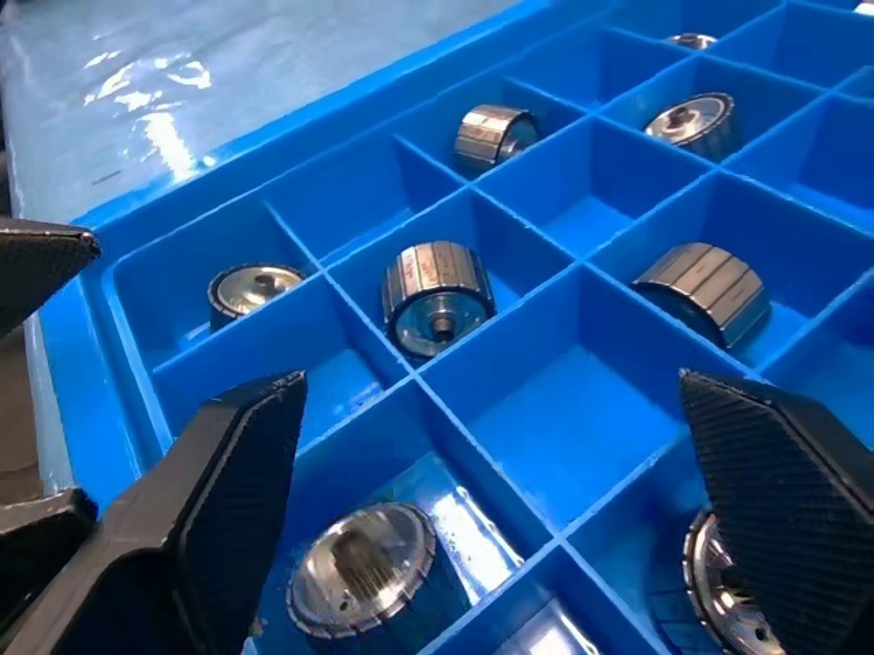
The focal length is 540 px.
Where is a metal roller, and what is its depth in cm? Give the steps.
Location: (699, 283)
Opposite edges: (663, 258), (758, 322)
Apparent span = sqrt((758 - 663)**2 + (322 - 258)**2) = 115 px
Actual span ~ 3.0 cm
Depth = focal length * actual span / apparent span = 540 * 3.0 / 115 = 14.1 cm
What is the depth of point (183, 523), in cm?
6.0
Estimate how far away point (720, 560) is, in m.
0.106
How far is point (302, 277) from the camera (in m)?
0.181
